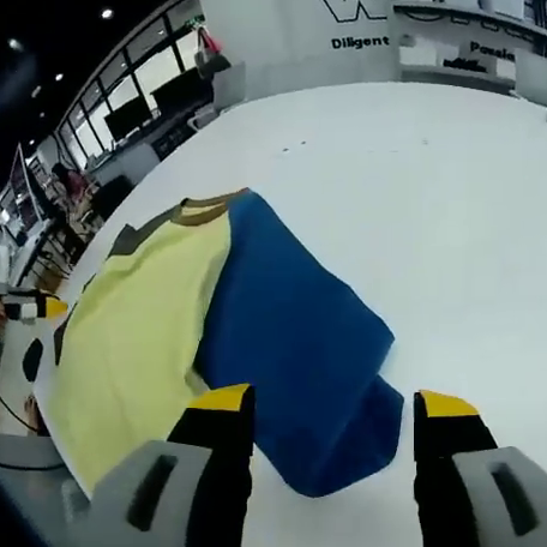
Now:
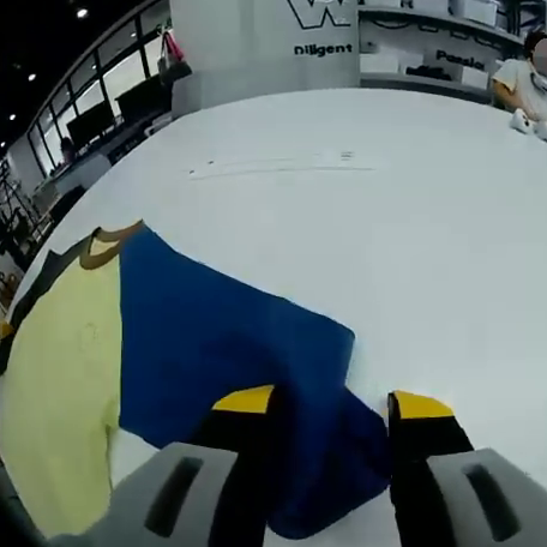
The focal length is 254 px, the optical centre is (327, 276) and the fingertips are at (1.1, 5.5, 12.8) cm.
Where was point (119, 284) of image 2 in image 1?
[229, 237]
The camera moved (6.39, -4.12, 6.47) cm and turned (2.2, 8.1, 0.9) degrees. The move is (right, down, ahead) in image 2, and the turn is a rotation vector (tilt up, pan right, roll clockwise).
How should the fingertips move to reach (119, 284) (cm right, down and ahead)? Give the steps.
Same point in image 1: (229, 237)
Lens distortion: too large to triangulate
Estimated depth ≈ 18.1 cm
Right of the camera ≈ -19.8 cm
Down from the camera ≈ 0.8 cm
Offset = (right, down, depth) - fingertips = (-19.8, 0.8, 18.1) - (1.1, 5.5, 12.8) = (-20.9, -4.7, 5.3) cm
Between the fingers? no
